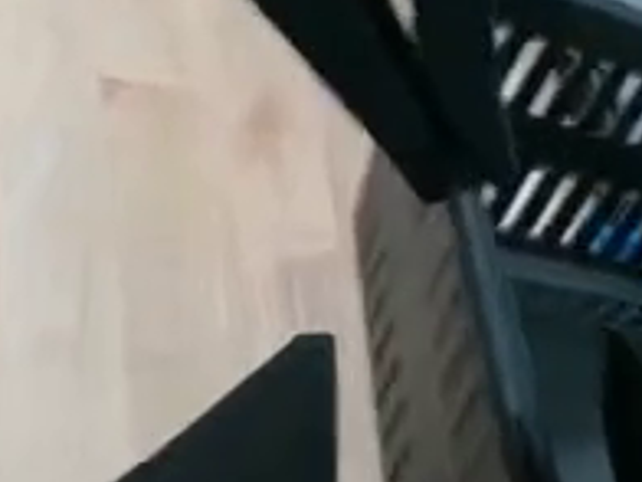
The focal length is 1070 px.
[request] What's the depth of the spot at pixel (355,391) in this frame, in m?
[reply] 0.380
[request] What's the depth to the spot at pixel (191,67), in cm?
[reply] 40.5
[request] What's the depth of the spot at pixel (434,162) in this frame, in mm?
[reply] 129
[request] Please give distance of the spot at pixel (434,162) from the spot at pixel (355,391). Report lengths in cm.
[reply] 25.9
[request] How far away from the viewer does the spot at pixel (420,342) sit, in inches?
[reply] 5.5
